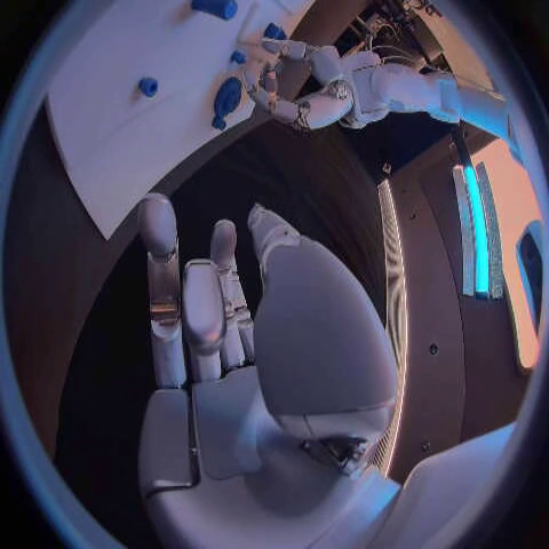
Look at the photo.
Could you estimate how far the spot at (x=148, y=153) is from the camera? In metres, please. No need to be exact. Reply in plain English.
Relative to the camera, the spot at (x=148, y=153) sits at a depth of 0.13 metres.

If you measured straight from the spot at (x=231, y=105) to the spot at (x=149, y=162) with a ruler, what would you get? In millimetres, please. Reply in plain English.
The spot at (x=231, y=105) and the spot at (x=149, y=162) are 153 millimetres apart.

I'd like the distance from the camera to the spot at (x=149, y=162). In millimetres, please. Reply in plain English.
The spot at (x=149, y=162) has a depth from the camera of 141 millimetres.

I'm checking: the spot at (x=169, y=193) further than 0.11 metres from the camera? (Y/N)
Y

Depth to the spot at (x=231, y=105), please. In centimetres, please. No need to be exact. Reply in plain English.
From where the picture was taken, the spot at (x=231, y=105) is about 19 centimetres away.

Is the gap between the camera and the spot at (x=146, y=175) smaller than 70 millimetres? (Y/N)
N

